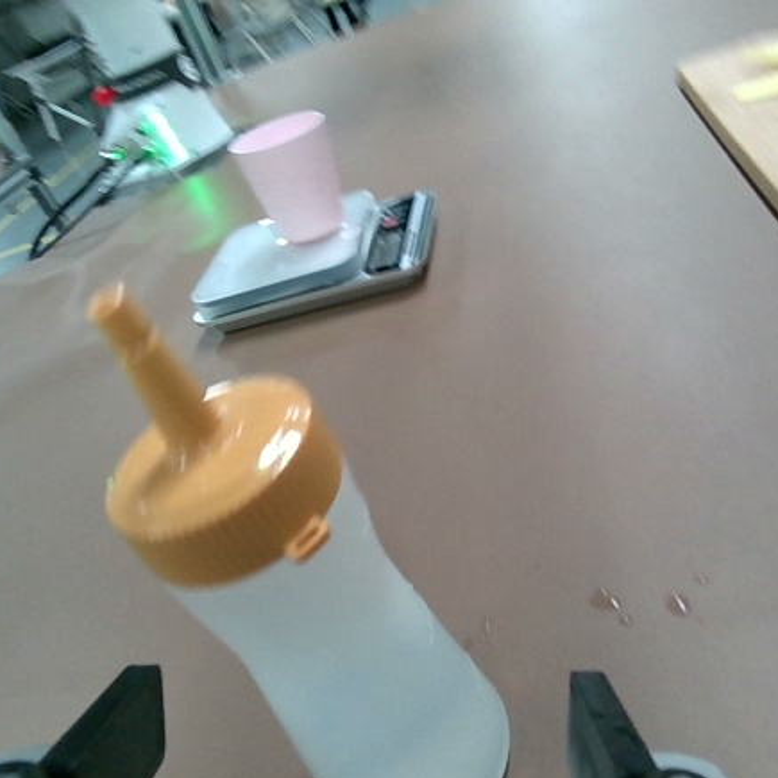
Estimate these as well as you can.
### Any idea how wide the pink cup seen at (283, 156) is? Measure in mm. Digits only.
68

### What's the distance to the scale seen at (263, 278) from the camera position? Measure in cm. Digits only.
55.0

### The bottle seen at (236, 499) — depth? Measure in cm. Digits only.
13.9

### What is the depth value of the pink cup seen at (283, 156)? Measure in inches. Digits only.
20.3

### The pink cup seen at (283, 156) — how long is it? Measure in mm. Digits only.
100

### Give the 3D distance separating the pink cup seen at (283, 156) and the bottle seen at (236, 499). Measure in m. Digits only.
0.441

